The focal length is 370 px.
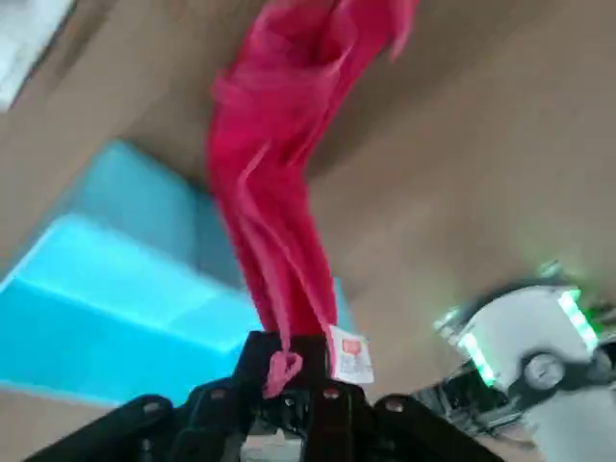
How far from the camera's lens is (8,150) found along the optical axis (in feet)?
0.94

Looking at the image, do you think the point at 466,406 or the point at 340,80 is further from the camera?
the point at 466,406

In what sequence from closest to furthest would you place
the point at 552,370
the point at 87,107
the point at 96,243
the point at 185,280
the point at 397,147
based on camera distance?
the point at 87,107, the point at 397,147, the point at 96,243, the point at 185,280, the point at 552,370

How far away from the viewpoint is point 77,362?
0.40 metres

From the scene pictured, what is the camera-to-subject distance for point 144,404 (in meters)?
0.10

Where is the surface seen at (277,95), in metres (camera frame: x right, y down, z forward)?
(-0.023, -0.095, 0.252)

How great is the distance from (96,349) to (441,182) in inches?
16.52

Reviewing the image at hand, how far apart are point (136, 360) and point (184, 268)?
25.9 centimetres

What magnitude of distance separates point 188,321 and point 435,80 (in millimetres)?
404

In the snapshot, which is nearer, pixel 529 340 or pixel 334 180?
pixel 334 180

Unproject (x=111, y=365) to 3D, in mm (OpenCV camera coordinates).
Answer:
(-229, 149, 423)

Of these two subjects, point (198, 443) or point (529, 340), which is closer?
point (198, 443)

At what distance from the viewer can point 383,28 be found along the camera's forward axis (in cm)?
25.1

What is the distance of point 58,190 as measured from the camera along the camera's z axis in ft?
1.05

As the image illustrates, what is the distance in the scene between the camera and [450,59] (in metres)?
0.28

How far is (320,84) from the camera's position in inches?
9.78

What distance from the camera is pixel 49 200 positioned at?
1.071 ft

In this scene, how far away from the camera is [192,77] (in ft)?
0.88

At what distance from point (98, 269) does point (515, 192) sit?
456 mm

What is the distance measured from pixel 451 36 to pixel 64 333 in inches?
18.48

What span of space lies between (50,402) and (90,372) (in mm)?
306

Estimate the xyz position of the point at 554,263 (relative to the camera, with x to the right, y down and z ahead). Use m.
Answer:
(0.340, 0.039, 0.514)

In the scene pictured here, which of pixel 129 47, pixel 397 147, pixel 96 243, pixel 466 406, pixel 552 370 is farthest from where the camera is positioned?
pixel 466 406
